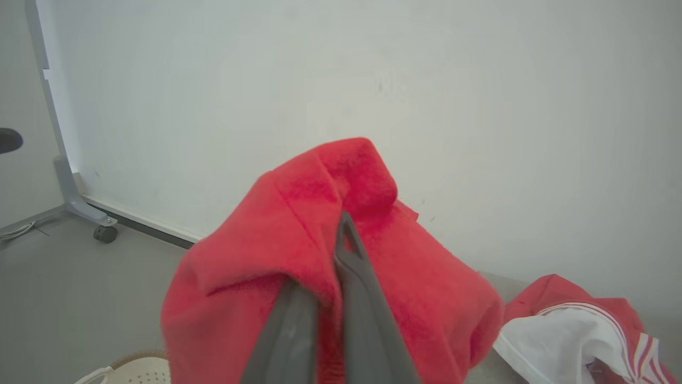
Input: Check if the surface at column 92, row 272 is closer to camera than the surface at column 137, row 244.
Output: yep
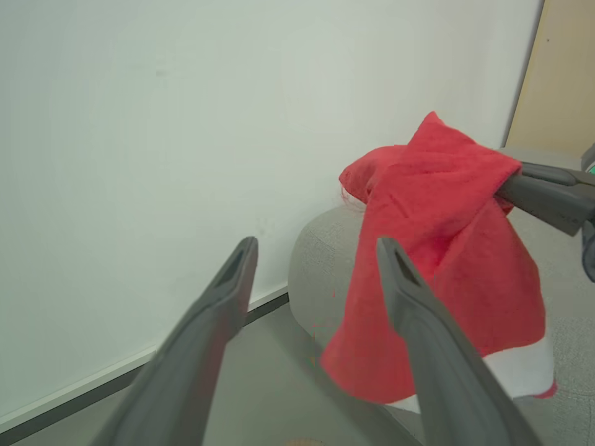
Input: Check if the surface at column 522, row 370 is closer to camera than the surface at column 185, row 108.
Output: yep
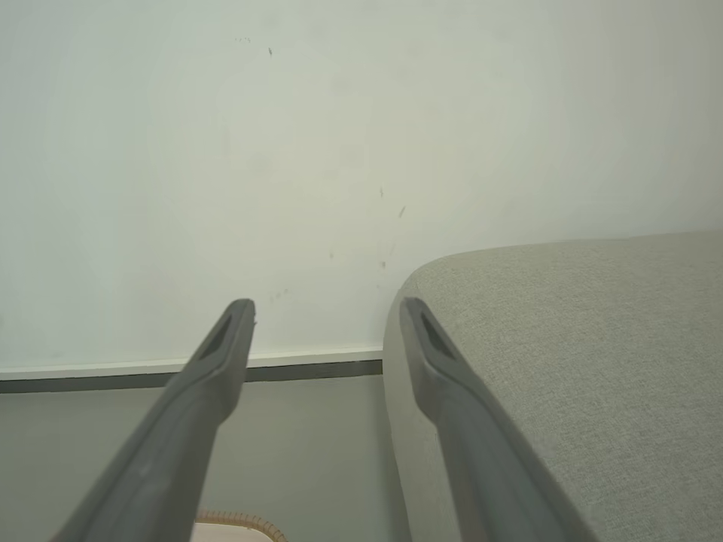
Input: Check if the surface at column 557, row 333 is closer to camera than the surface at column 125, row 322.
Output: yep
